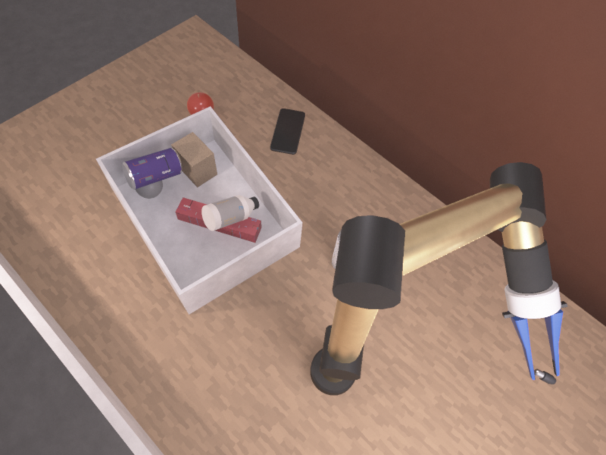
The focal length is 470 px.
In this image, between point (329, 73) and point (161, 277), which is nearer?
point (161, 277)

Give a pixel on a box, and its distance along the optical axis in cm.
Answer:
[195,159], 112.6 cm

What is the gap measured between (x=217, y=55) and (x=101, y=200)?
580 millimetres

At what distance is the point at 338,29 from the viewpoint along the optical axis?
4.431ft

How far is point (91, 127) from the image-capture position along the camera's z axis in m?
1.274

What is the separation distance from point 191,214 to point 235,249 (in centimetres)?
13.4

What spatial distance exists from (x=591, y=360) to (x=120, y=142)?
49.61 inches

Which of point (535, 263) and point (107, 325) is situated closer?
point (535, 263)

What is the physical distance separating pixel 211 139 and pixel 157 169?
0.763 feet

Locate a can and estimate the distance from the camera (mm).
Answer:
(152, 167), 1068 mm

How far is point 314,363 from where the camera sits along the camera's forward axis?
0.967 m

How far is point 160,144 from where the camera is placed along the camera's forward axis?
1.160 metres

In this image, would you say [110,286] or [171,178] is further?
[171,178]

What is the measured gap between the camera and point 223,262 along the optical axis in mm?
1099

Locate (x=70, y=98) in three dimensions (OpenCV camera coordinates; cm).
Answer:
(-65.5, -36.3, 131.9)

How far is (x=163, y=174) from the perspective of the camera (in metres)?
1.088

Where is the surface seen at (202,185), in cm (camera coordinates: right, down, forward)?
(-25.7, -10.7, 120.0)

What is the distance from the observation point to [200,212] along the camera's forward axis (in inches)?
44.00

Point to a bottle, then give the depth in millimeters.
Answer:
(228,211), 1044 millimeters

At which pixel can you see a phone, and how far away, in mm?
(288, 131), 1294 mm

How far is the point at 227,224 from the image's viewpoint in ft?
3.466
